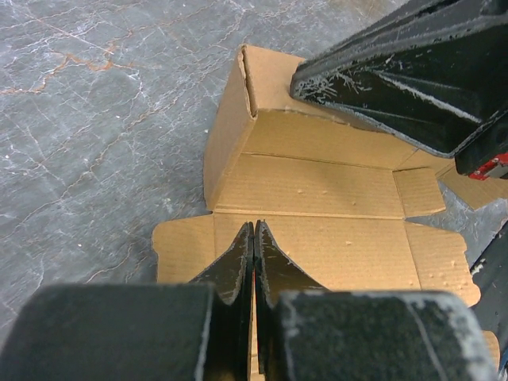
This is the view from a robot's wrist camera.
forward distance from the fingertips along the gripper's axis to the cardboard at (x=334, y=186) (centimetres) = 8.5
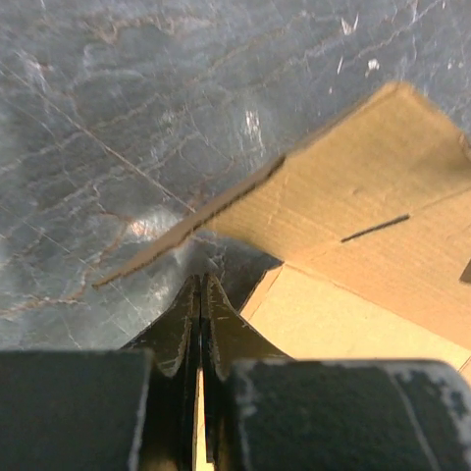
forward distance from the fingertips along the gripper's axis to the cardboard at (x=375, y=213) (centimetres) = 1.3
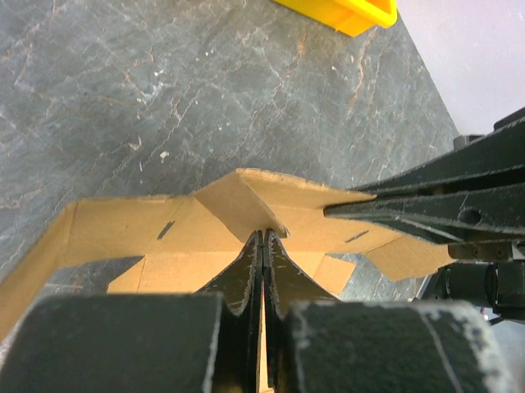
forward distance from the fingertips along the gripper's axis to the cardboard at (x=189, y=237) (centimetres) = 4.6
